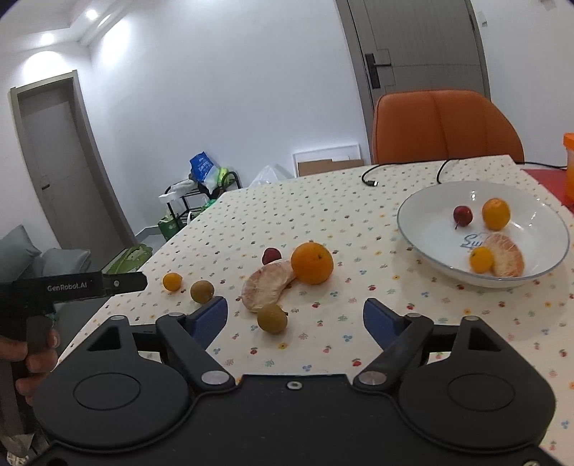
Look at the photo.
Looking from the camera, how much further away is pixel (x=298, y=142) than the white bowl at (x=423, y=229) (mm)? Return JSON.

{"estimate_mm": 1492}

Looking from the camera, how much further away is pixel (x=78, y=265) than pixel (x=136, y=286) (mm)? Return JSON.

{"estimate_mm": 938}

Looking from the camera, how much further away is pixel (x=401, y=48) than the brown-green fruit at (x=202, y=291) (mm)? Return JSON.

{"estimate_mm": 962}

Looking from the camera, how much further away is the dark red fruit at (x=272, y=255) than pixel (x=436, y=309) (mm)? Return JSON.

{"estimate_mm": 112}

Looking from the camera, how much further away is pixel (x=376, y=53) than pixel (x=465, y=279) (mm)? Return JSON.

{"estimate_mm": 1119}

